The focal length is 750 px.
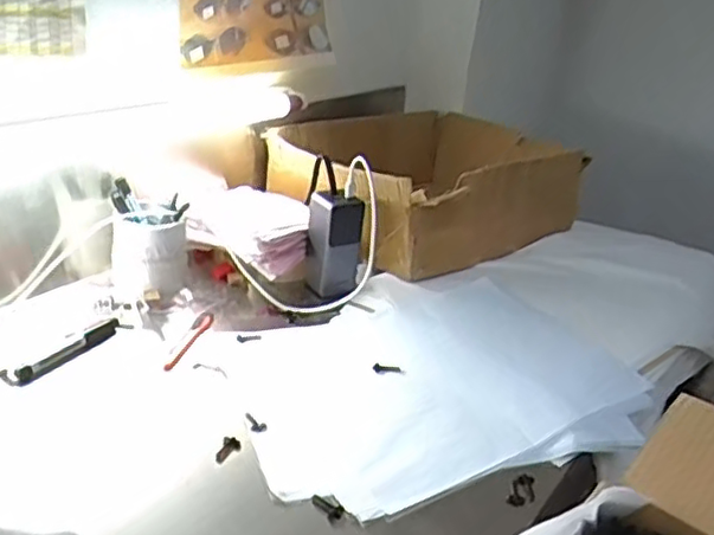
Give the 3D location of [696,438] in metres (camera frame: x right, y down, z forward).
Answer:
(0.336, 0.169, 0.746)

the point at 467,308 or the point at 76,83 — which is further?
the point at 467,308

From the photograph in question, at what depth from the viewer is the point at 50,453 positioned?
0.640 m

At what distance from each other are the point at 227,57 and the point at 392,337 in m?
0.452

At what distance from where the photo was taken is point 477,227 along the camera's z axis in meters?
1.070

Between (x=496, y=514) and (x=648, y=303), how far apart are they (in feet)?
1.764

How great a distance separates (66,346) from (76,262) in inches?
8.05

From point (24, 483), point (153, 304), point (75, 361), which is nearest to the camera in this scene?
point (24, 483)

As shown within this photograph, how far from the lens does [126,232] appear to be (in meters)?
0.908

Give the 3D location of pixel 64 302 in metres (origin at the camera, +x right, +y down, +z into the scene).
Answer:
(-0.343, 0.041, 0.885)

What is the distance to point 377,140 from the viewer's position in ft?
4.486

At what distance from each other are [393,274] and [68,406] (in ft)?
1.495

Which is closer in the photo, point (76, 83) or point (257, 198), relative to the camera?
point (76, 83)

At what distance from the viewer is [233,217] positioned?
0.962 m

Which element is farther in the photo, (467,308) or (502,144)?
(502,144)

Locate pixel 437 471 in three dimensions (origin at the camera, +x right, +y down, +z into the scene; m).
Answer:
(0.074, 0.189, 0.697)

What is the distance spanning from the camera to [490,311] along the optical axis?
3.016 ft

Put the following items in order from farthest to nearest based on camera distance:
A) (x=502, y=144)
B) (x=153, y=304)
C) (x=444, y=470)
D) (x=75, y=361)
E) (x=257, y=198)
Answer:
(x=502, y=144) → (x=257, y=198) → (x=153, y=304) → (x=75, y=361) → (x=444, y=470)

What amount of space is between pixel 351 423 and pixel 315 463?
0.077 meters

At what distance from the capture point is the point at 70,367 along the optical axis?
2.496 ft

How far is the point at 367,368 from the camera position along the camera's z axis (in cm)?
81.9

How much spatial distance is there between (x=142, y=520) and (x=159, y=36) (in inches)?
23.25

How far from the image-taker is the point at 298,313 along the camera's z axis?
0.922 m
